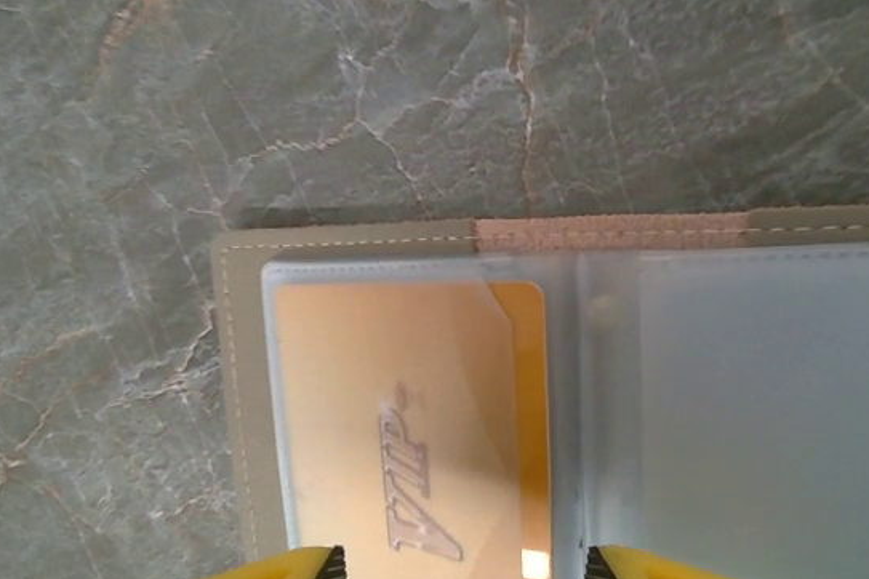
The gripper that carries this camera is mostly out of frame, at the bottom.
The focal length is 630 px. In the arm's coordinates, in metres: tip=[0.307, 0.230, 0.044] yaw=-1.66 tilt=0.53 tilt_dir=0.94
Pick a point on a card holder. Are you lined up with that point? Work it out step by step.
Card holder: at (752, 411)
Spot straight below the gripper: (509, 524)
Gap right in the picture ~ 0.037 m
Gap up in the picture ~ 0.024 m
Picture right, in the arm's axes = (cos(yaw), sin(yaw)) = (cos(-1.66), sin(-1.66)) = (-0.089, -0.996)
Picture up, in the arm's axes = (-sin(yaw), cos(yaw)) = (0.996, -0.089)
Move = gap right * picture right + gap up * picture up = 0.037 * (-0.089, -0.996) + 0.024 * (0.996, -0.089) = (0.021, -0.039) m
New position = tip + move = (0.307, 0.230) + (0.021, -0.039) = (0.328, 0.191) m
Distance to move = sqrt(0.021**2 + (-0.039)**2) = 0.044 m
Lined up (within 0.02 m)? 0.044 >= 0.02, so no
